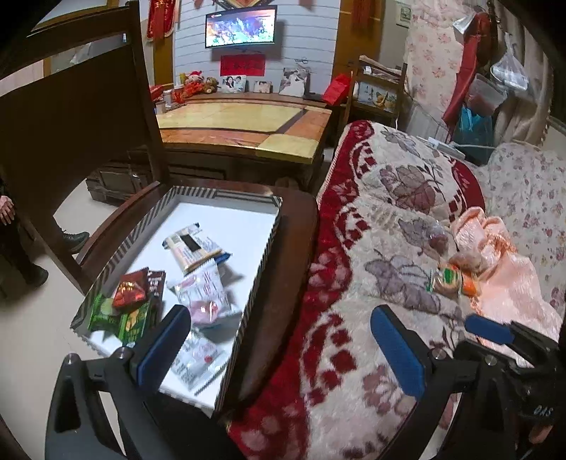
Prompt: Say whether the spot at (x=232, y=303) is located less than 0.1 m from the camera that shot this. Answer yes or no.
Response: no

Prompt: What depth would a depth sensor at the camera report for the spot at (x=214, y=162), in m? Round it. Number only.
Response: 0.68

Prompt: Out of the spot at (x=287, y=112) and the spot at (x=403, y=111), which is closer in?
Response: spot at (x=287, y=112)

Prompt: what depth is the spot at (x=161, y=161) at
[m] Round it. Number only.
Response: 0.44

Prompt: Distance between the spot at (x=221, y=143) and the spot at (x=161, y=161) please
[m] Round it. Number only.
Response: 0.23

